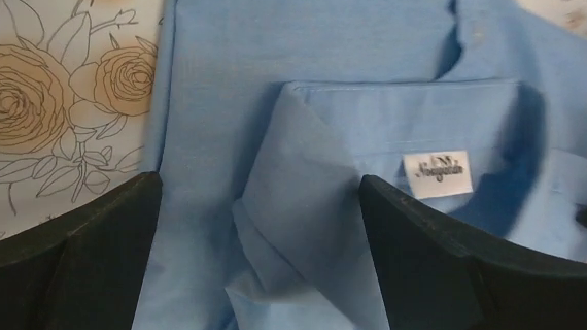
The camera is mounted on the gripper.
Along the gripper's pointing direction, the blue cloth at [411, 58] lies ahead of the fingertips by 5.5 centimeters.
The off-center distance of the blue cloth from the gripper centerline is 6.5 centimeters to the right.
